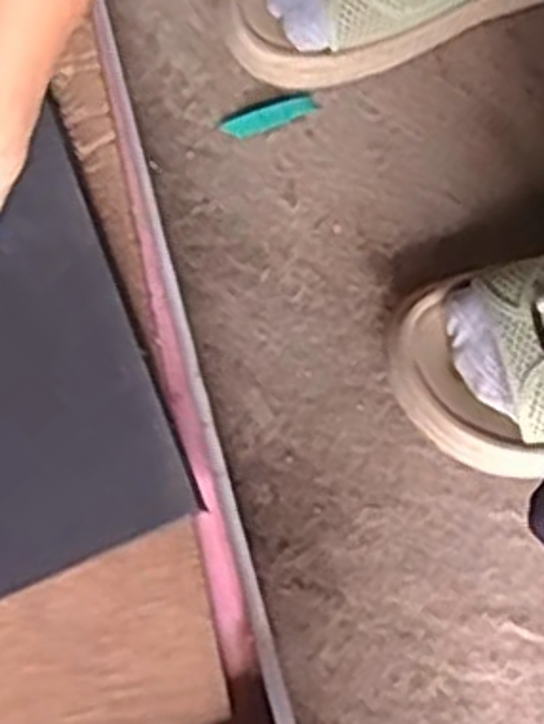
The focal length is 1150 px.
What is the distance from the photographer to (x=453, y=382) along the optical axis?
565 mm

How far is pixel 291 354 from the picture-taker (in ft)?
1.97

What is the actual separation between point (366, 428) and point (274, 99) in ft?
0.60

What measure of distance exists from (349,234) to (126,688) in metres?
0.26

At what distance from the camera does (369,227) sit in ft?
2.00

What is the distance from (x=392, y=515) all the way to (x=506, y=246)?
154 millimetres

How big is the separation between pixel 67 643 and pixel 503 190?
316 millimetres

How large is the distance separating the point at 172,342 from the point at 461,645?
207mm

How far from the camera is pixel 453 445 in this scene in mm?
564

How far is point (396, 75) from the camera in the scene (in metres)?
0.62

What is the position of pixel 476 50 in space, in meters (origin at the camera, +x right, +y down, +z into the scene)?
(0.111, -0.169, 0.616)

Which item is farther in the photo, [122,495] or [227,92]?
[227,92]

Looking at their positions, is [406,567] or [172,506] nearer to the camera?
[172,506]

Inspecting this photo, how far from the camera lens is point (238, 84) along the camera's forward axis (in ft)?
2.06

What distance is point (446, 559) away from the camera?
579 mm

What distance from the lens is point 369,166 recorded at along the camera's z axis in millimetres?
616

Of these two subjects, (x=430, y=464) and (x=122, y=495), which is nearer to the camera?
(x=122, y=495)

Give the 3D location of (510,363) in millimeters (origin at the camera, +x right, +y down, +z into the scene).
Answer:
(113, 1, 544)

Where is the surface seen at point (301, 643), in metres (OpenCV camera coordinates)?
(0.015, 0.138, 0.572)

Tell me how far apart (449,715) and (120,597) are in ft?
0.58

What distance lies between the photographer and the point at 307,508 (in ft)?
1.91
